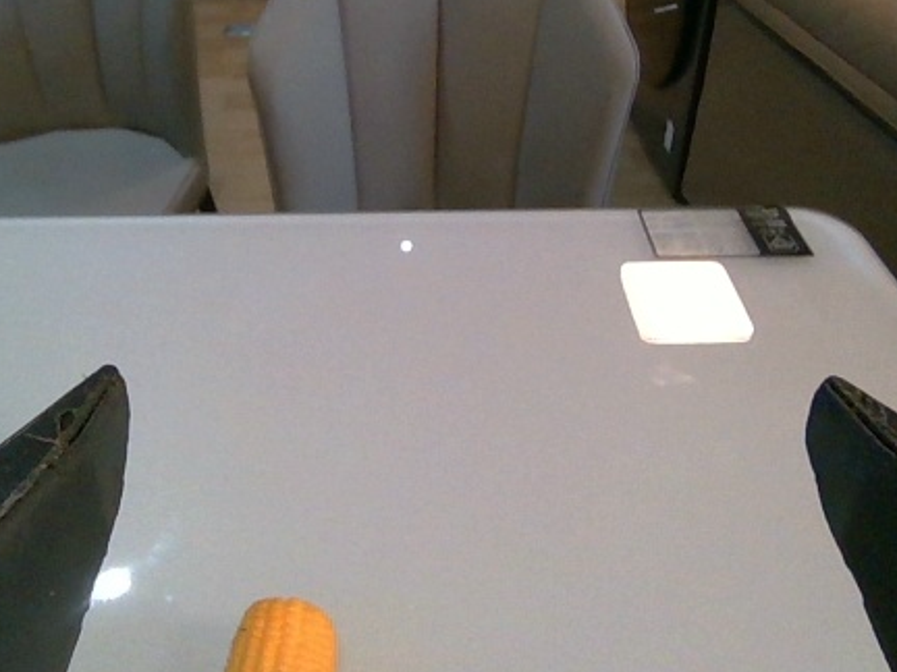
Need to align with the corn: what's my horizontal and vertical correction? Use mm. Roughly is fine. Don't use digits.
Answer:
sixty millimetres left, two hundred eighty-four millimetres down
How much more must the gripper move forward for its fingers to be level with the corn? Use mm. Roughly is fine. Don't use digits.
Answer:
one hundred forty-eight millimetres
